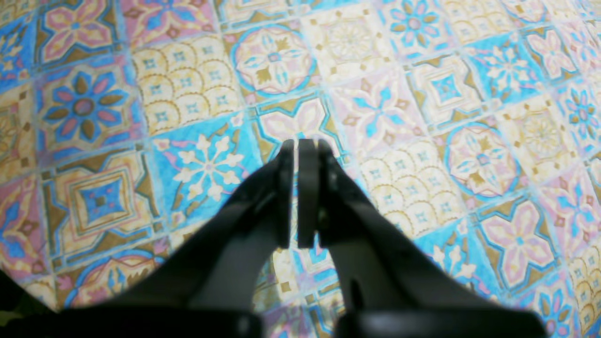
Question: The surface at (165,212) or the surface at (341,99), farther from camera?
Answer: surface at (341,99)

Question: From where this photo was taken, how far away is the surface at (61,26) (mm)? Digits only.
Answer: 251

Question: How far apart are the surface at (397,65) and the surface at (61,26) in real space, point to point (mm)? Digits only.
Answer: 353

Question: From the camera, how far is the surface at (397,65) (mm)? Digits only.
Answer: 289

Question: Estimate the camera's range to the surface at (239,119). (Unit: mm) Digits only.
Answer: 248

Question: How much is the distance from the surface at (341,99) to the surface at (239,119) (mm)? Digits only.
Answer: 107

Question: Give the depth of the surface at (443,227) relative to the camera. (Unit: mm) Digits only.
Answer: 250

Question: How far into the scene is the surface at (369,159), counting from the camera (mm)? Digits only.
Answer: 257

